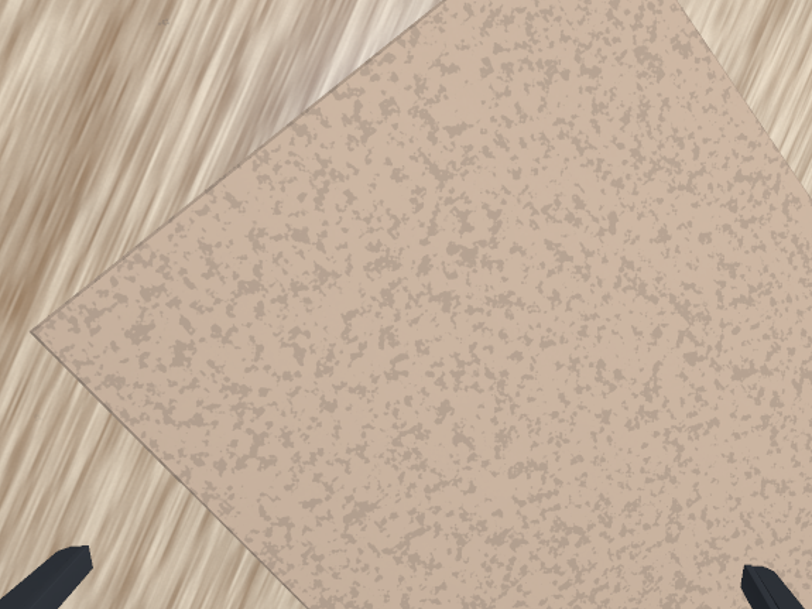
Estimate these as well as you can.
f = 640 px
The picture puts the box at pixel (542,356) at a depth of 0.144 meters.
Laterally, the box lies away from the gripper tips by 0.025 meters to the right.
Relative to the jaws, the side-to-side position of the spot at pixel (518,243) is 0.019 meters to the right.
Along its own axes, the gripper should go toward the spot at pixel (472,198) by 0.008 meters to the right and 0.052 meters up.
